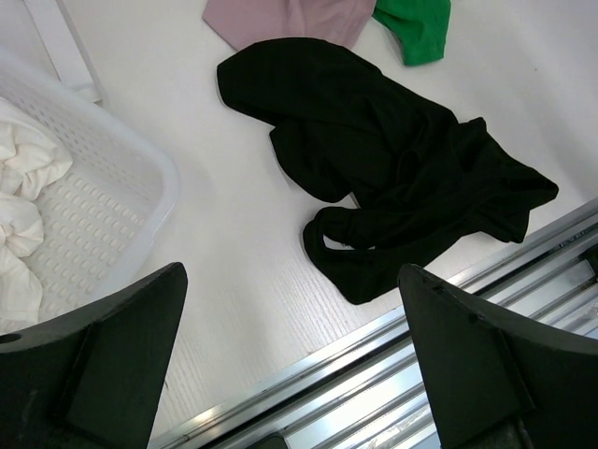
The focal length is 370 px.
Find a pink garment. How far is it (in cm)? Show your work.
Location: (246, 22)
Edge pixels: (209, 24), (363, 24)
Apparent span = 363 - 209 = 154 px
Real span ~ 19.2 cm
Distance = focal length * real span / apparent span = 370 * 19.2 / 154 = 46.1 cm
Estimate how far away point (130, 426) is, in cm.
10.2
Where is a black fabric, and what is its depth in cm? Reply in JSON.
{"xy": [431, 180], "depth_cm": 37.4}
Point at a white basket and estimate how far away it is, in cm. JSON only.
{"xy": [105, 212], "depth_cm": 36.8}
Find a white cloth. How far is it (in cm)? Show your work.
Location: (21, 229)
Edge pixels: (21, 198), (21, 320)
Apparent span = 320 - 198 = 122 px
Real span ~ 11.2 cm
Distance = focal length * real span / apparent span = 370 * 11.2 / 122 = 34.0 cm
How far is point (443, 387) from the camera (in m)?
0.110
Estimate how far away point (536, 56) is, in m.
0.494
